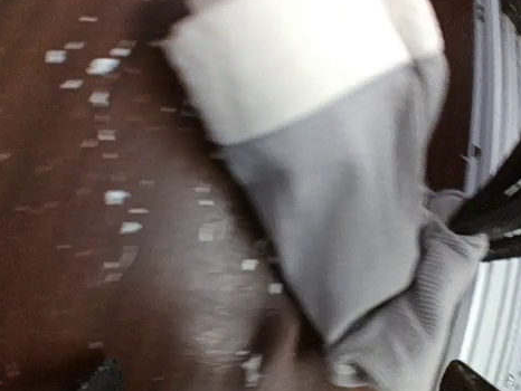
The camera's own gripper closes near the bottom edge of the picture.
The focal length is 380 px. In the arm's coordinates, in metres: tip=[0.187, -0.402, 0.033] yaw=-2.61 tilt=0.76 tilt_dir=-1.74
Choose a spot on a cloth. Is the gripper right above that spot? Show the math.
Cloth: pixel (309, 65)
Going straight down, the gripper lands at: (238, 359)
Offset right in the picture ~ 0.002 m
Offset up in the picture ~ 0.086 m
Picture right, in the arm's axes = (cos(yaw), sin(yaw)) = (cos(-2.61), sin(-2.61)) = (-0.862, -0.507)
Picture up, in the arm's axes = (-sin(yaw), cos(yaw)) = (0.507, -0.862)
Move = offset right * picture right + offset up * picture up = 0.002 * (-0.862, -0.507) + 0.086 * (0.507, -0.862) = (0.042, -0.075) m
Goal = tip + move = (0.187, -0.402) + (0.042, -0.075) = (0.229, -0.477) m
Distance to move = sqrt(0.042**2 + (-0.075)**2) = 0.086 m
Lined up (within 0.02 m)? 0.086 >= 0.02, so no
